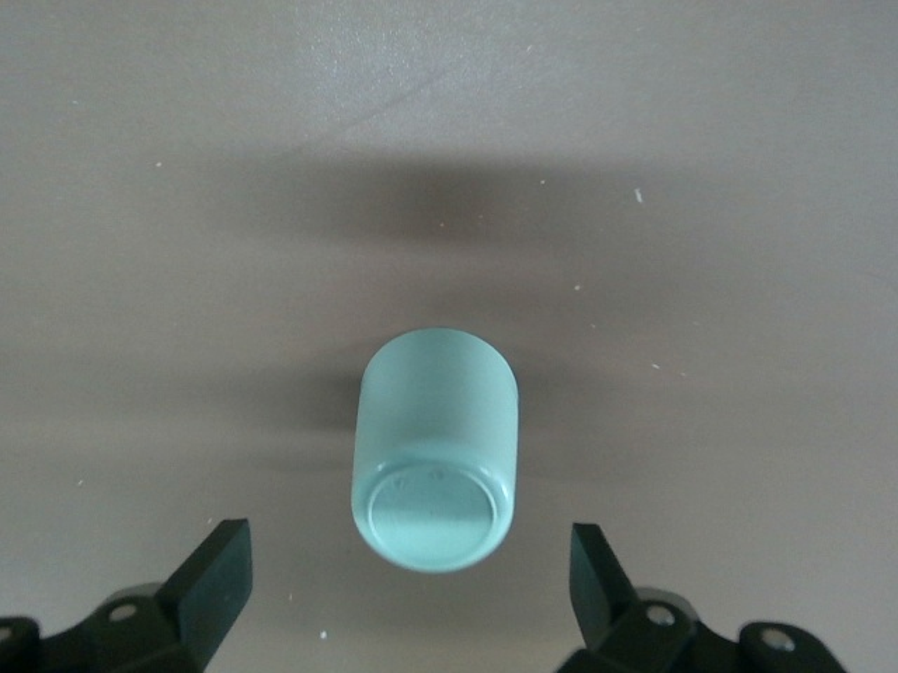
Identify whether the end effector should move up or down in the wrist image to point at the light blue cup. Up.
Which way, and how far, should the hand shift sideways to be centered on the light blue cup? 0.005 m right.
Find the distance between the light blue cup and the camera. 0.175 m.
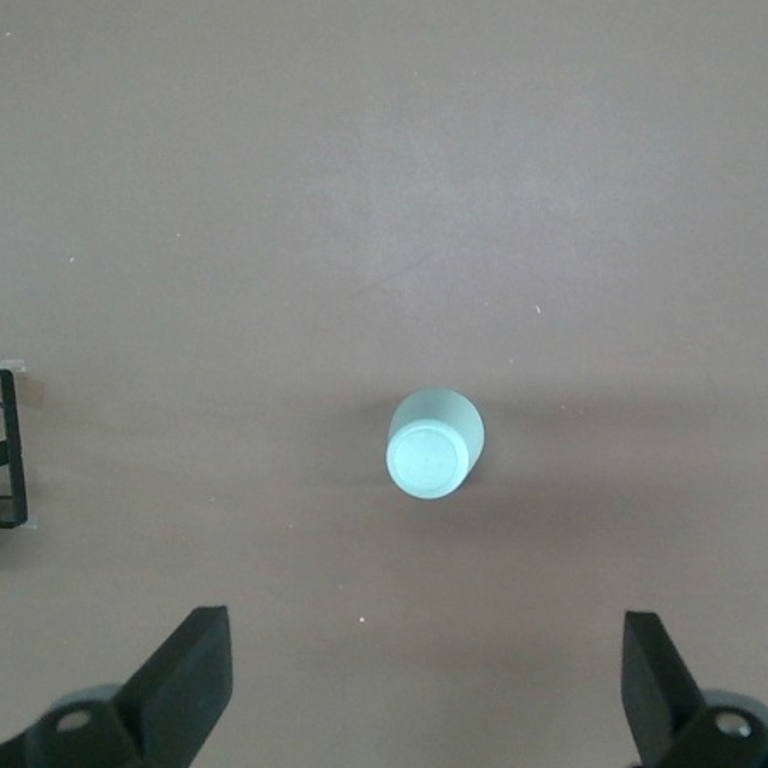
Find the distance between the light blue cup at x=436, y=429 and the camera. 0.450 m.
